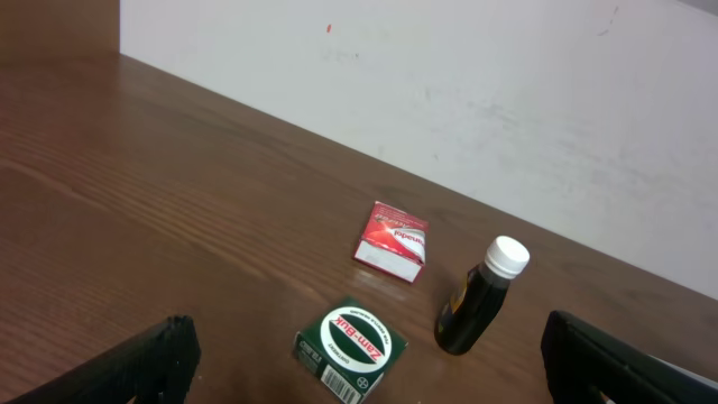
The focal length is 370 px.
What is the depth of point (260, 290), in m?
0.31
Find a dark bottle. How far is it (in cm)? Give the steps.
Position in the image: (472, 308)
Opposite edges: (464, 283), (500, 309)
Apparent size = sqrt((500 - 464)^2 + (309 - 283)^2) = 44 px
Physical size: about 3.4 cm
Depth = focal length * physical size / apparent size = 370 * 3.4 / 44 = 28.6 cm
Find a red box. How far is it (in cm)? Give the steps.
Position in the image: (393, 245)
Opposite edges: (365, 230), (424, 254)
Apparent size = sqrt((424 - 365)^2 + (254 - 230)^2) = 64 px
Physical size: about 6.5 cm
Depth = focal length * physical size / apparent size = 370 * 6.5 / 64 = 37.6 cm
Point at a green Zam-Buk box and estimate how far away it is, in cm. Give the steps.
Position in the image: (348, 347)
Opposite edges: (319, 320), (381, 377)
Apparent size = sqrt((381 - 319)^2 + (377 - 320)^2) = 84 px
Physical size: about 5.9 cm
Depth = focal length * physical size / apparent size = 370 * 5.9 / 84 = 26.0 cm
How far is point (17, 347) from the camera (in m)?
0.21
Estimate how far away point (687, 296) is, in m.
0.57
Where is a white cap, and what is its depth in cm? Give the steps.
Position in the image: (507, 253)
Opposite edges: (494, 273), (517, 242)
Apparent size = sqrt((517 - 494)^2 + (273 - 242)^2) = 39 px
Physical size: about 3.1 cm
Depth = focal length * physical size / apparent size = 370 * 3.1 / 39 = 29.4 cm
